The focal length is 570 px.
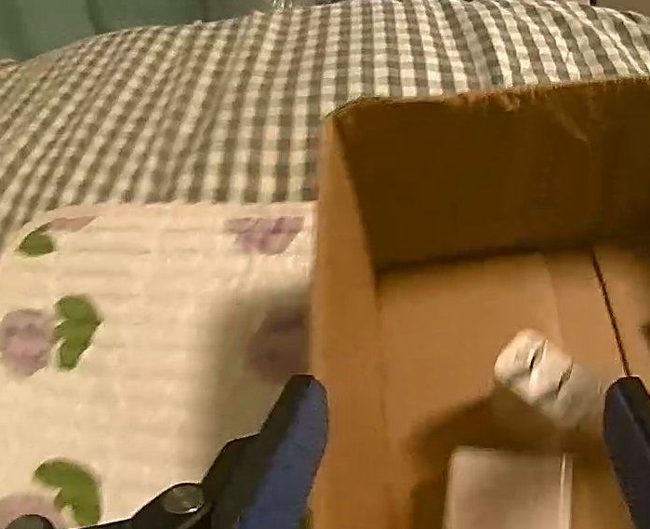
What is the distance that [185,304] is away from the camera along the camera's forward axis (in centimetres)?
30.5

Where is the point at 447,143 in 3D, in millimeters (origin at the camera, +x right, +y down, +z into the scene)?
(50, -50, 228)

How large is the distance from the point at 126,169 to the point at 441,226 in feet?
0.75

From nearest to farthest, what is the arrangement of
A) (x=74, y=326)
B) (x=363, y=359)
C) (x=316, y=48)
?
(x=363, y=359) → (x=74, y=326) → (x=316, y=48)

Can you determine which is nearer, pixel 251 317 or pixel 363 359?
pixel 363 359

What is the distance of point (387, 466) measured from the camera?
0.772 ft

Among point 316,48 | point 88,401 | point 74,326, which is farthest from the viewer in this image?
point 316,48

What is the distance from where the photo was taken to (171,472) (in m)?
0.26

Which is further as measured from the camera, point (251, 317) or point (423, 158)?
point (251, 317)

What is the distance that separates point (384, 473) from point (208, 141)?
252 millimetres

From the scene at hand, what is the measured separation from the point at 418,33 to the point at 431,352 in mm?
277

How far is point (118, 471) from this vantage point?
0.840 feet

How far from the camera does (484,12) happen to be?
43.6 centimetres

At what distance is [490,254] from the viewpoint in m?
0.29

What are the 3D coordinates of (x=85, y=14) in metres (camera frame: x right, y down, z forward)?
(-0.700, -0.658, 1.381)

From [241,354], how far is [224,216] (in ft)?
0.29

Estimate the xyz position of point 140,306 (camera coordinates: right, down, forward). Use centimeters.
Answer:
(-10.3, 2.4, 30.7)

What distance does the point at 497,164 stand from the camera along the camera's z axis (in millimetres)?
237

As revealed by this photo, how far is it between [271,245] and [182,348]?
7.6 centimetres

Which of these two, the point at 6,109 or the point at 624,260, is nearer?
the point at 624,260

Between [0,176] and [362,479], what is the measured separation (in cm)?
35.2

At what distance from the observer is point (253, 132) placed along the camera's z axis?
0.38 metres

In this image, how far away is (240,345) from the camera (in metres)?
0.29
